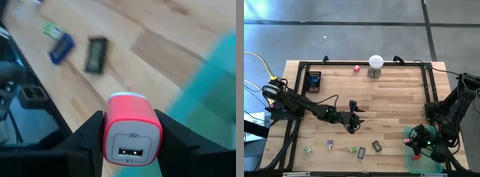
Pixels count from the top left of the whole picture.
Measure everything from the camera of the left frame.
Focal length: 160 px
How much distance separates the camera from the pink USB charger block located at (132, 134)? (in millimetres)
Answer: Approximately 81 mm.
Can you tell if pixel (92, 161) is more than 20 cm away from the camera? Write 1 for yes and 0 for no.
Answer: 0
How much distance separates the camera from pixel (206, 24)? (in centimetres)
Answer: Approximately 19.5 cm.
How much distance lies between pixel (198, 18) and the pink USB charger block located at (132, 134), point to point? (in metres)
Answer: Approximately 0.187 m.
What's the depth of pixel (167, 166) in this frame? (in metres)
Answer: Approximately 0.079 m.
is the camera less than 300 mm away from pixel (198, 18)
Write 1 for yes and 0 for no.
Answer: 1
